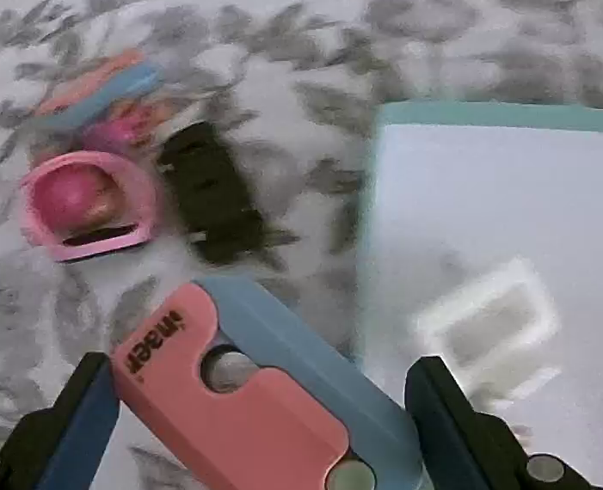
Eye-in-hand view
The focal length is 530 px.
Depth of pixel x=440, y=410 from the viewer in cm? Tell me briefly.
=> The picture puts pixel x=440, y=410 at a depth of 10.1 cm.
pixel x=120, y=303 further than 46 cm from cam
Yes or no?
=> No.
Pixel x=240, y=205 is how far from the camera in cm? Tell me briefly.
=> The distance from the camera to pixel x=240, y=205 is 22.4 cm.
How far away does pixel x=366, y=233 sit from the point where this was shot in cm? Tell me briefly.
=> The z-distance from the camera to pixel x=366, y=233 is 20.4 cm.
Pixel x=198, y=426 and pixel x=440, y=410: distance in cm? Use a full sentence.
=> A string stretched from pixel x=198, y=426 to pixel x=440, y=410 would measure 5.1 cm.
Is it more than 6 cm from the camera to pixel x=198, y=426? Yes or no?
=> Yes.
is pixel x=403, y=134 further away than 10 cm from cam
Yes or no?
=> Yes.
